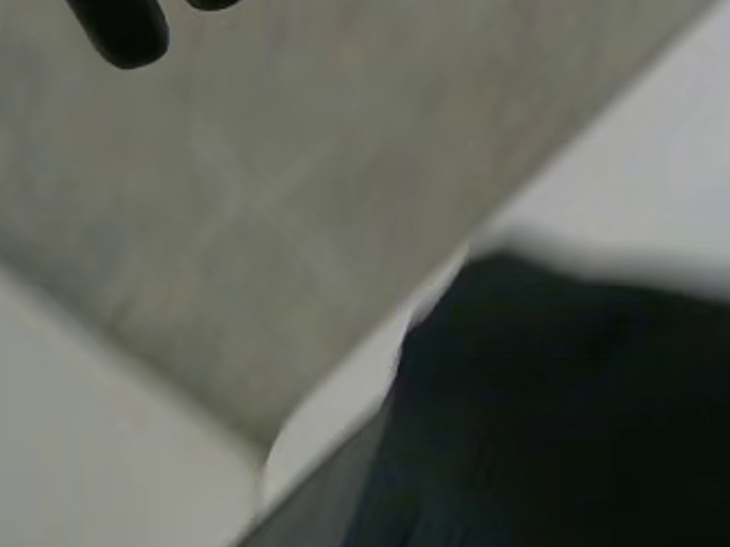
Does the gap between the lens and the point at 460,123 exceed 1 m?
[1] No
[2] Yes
1
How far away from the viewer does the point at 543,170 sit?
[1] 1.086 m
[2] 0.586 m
2
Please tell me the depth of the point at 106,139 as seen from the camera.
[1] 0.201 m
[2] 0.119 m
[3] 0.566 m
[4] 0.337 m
3
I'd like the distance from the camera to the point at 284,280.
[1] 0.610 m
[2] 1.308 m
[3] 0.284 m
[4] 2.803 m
1
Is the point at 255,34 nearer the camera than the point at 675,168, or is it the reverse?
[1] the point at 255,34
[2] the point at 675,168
2
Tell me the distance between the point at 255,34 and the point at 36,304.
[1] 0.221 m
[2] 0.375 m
1
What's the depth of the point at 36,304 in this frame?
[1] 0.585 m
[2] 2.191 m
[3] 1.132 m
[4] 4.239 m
1
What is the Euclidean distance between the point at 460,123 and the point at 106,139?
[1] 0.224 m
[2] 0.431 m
1
